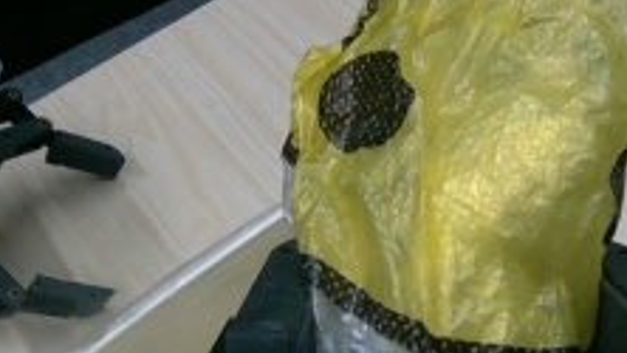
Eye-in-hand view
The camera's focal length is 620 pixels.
[request] What's the extra depth of the spot at 111,187 beyond the spot at 521,280?
[reply] About 0.328 m
[request] Roughly how far is the spot at 566,272 from the spot at 97,261 in the actual scene?
[reply] About 0.337 m
[request] Report the point-to-point distance between the spot at 605,170 and the spot at 233,159.
[reply] About 0.335 m
[request] Is the spot at 233,159 or is the spot at 605,170 the farther one from the camera?
[reply] The spot at 233,159
[request] Tell me the distance from the camera to the spot at 619,57.
[reply] About 0.073 m
